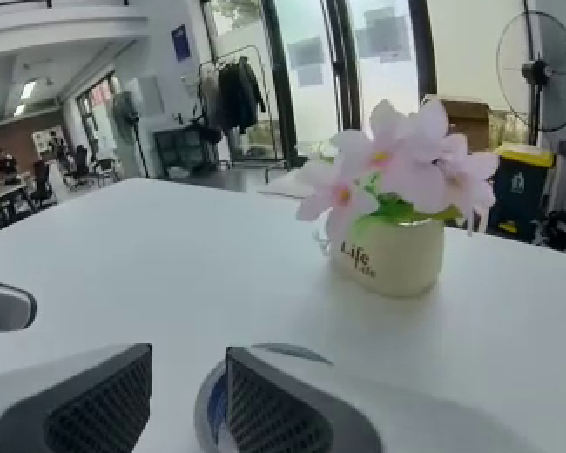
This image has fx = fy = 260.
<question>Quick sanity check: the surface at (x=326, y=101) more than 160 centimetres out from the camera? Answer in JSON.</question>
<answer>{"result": true}</answer>
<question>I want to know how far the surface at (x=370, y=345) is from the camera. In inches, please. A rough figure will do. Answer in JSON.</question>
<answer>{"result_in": 9}</answer>
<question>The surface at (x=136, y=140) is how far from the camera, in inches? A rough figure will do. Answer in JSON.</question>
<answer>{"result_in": 126}</answer>
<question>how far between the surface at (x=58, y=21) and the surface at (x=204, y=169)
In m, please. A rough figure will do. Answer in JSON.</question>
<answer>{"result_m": 2.94}</answer>
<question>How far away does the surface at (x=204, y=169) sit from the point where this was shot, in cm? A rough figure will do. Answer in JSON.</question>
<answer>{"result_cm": 374}</answer>
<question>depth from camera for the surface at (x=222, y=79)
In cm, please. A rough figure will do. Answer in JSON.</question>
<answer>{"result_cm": 274}</answer>
